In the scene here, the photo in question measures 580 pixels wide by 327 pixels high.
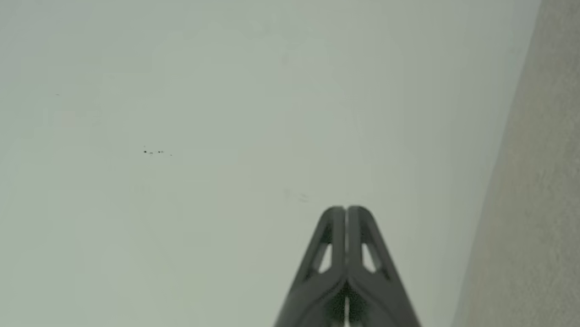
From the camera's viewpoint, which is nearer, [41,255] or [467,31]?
[467,31]

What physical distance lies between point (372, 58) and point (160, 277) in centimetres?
53.7

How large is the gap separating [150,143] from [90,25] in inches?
7.02

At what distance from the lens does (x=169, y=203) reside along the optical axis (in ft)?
2.302

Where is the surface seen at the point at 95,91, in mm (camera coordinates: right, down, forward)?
(-286, -106, 658)

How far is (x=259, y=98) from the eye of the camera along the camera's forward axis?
0.631 m

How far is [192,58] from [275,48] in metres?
0.120

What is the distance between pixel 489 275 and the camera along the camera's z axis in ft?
1.210

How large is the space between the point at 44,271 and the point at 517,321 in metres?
0.810

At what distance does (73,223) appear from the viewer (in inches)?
29.01

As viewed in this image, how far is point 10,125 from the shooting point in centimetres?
68.5

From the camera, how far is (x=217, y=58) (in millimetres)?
613

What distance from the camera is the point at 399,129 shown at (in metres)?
0.606

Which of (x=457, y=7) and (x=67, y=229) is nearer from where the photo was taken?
(x=457, y=7)

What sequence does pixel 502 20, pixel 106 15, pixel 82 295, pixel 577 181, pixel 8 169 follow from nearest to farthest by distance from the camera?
pixel 577 181 → pixel 502 20 → pixel 106 15 → pixel 8 169 → pixel 82 295

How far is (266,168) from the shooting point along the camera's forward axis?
65.2 cm

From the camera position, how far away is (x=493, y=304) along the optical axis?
0.353 metres

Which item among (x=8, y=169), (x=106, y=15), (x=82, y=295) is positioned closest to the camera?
(x=106, y=15)

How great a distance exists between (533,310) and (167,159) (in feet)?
1.807

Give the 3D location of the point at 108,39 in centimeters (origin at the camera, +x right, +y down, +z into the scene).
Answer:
(-25.2, -17.2, 62.4)

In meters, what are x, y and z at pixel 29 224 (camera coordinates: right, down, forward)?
(-0.444, 0.106, 0.751)

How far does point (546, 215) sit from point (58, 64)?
2.173ft

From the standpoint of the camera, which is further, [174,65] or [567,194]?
[174,65]
